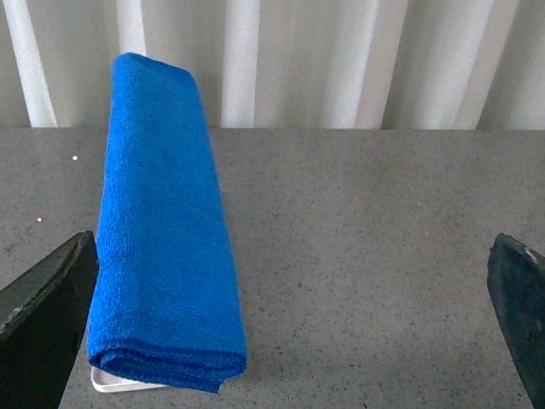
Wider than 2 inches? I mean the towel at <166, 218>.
yes
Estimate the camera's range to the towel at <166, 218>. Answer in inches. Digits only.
13.4
